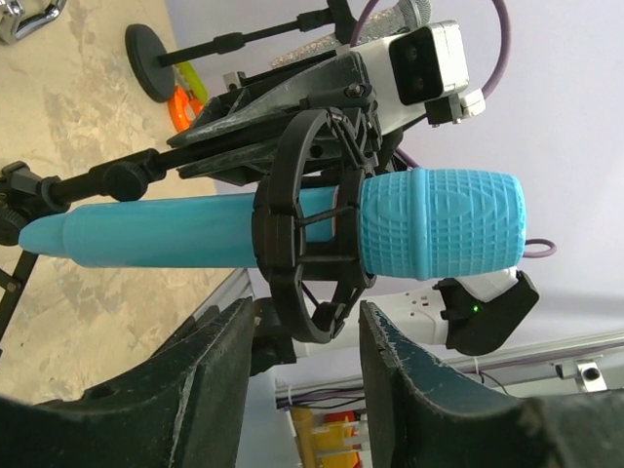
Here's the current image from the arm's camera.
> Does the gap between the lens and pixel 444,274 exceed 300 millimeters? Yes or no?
No.
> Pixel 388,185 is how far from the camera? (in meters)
~0.166 meters.
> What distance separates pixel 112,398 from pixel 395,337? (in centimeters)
~6.3 centimeters.
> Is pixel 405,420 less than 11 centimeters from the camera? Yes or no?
Yes.
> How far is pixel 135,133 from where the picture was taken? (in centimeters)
~55.4 centimeters.
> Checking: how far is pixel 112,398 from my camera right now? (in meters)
~0.067 meters.
